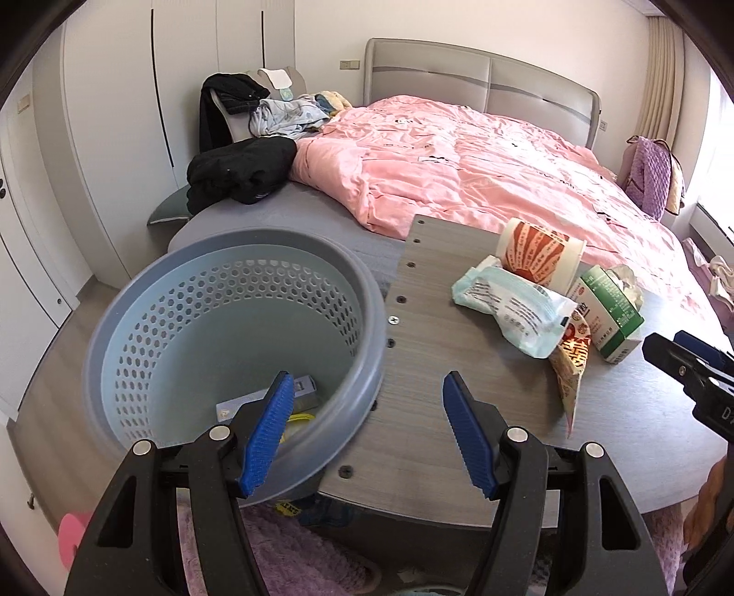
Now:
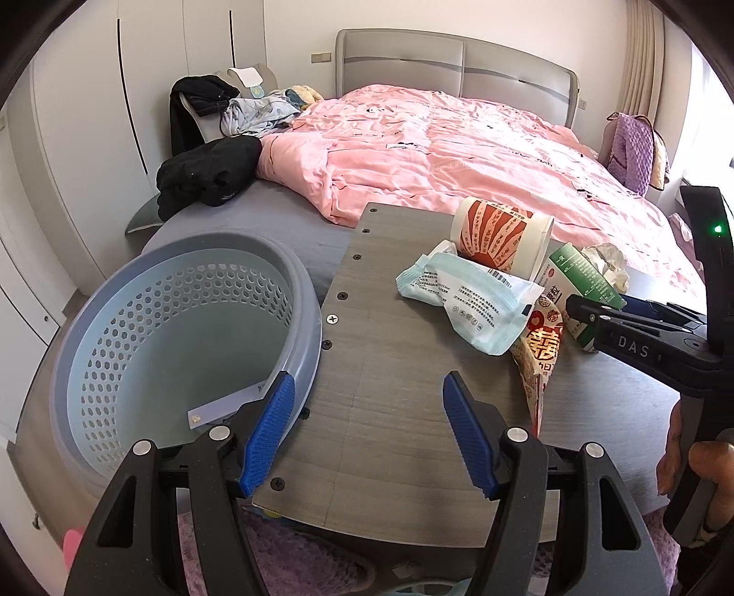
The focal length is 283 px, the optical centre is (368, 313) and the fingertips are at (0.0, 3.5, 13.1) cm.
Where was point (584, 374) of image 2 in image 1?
[606, 381]
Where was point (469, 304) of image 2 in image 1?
[518, 313]
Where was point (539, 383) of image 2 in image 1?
[574, 385]
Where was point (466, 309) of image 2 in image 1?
[515, 317]
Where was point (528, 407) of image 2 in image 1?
[563, 406]
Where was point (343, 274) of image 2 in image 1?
[400, 280]
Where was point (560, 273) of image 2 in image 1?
[589, 291]
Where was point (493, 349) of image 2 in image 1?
[537, 353]
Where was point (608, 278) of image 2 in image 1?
[629, 297]
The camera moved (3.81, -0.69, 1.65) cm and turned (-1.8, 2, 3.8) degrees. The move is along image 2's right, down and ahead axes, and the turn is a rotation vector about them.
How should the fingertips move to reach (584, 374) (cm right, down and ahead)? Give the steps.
Same point in image 1: (606, 381)
Lens distortion: too large to triangulate
Estimated depth ~ 17.2 cm
Right of the camera ~ 17.1 cm
Down from the camera ~ 4.8 cm
Offset = (right, down, depth) - fingertips = (17.1, 4.8, 17.2) - (0.0, 3.5, 13.1) = (17.1, 1.3, 4.1) cm
If I closed now, would that point be between the fingertips? no
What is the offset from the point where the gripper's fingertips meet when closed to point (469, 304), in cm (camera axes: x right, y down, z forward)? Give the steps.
Same point in image 1: (518, 313)
Lens distortion: too large to triangulate
Estimated depth ~ 17.4 cm
Right of the camera ~ 6.5 cm
Down from the camera ~ -0.6 cm
Offset = (right, down, depth) - fingertips = (6.5, -0.6, 17.4) - (0.0, 3.5, 13.1) = (6.5, -4.1, 4.3) cm
If I closed now, would that point be between the fingertips? no
